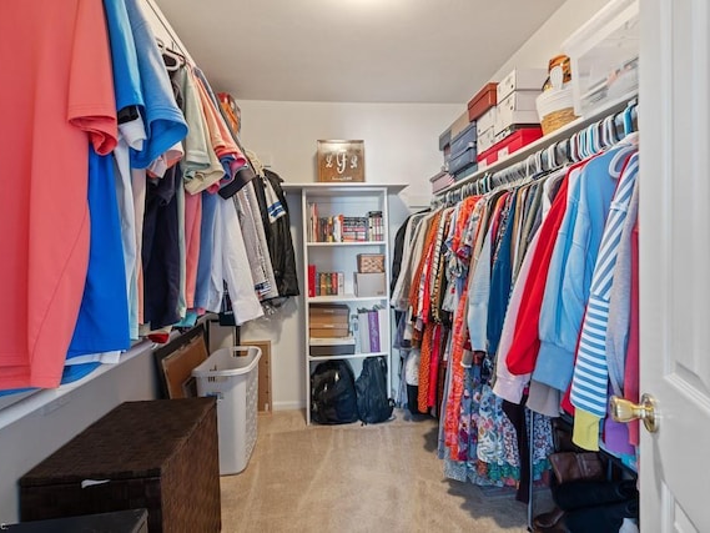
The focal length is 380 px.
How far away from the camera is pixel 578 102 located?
1335 millimetres

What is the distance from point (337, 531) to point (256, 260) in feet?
4.01

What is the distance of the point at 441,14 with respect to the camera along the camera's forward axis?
74.9 inches

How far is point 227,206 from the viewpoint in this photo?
1.34m

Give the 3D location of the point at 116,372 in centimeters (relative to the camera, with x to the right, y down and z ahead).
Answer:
(-101, 45, 162)

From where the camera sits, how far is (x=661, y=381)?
568 millimetres

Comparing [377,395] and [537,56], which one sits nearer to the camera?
[537,56]

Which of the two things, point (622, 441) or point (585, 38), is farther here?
point (585, 38)

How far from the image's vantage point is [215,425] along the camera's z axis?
1.66m

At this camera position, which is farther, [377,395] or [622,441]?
[377,395]

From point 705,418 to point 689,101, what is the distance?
1.31 ft

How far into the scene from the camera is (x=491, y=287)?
1.38m

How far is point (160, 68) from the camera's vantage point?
0.81 m

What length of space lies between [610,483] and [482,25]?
2.26 m

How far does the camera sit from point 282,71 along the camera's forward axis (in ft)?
8.11

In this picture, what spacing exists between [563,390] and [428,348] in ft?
4.03

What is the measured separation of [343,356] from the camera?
2.68 meters

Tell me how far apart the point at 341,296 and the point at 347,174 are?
34.9 inches

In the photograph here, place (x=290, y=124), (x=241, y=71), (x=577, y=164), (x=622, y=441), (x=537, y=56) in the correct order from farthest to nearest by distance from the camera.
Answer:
(x=290, y=124), (x=241, y=71), (x=537, y=56), (x=577, y=164), (x=622, y=441)

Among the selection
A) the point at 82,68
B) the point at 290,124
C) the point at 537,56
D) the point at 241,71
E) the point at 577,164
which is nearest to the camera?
the point at 82,68

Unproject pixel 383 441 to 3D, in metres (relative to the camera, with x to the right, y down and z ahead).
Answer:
(0.18, 1.11, 2.39)

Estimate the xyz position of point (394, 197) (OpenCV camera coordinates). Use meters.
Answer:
(0.33, -0.55, 3.05)

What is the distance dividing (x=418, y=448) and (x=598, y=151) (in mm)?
1880
